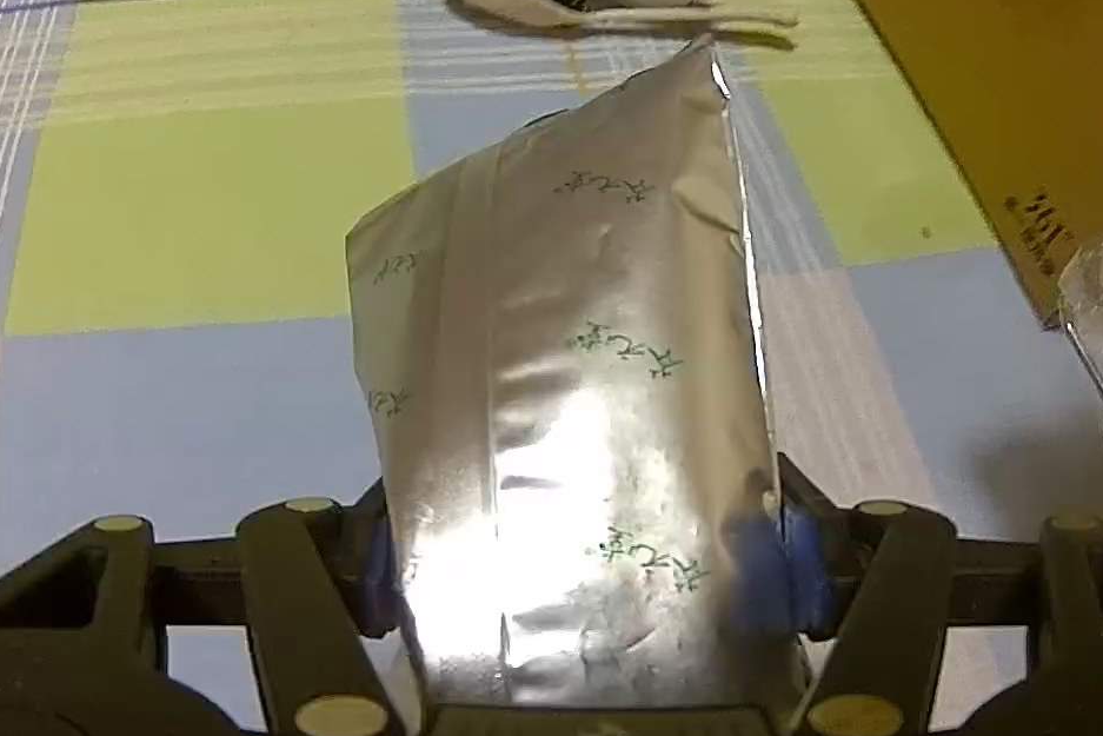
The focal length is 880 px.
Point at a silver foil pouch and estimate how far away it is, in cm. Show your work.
Pixel: (555, 305)
Opposite edges: (375, 424), (762, 374)
Apparent size = sqrt((762 - 375)**2 + (424 - 374)**2) = 390 px
True size ~ 5.6 cm
Distance = focal length * true size / apparent size = 880 * 5.6 / 390 = 12.6 cm
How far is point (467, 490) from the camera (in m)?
0.11
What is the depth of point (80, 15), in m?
0.33
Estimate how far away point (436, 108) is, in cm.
32.6
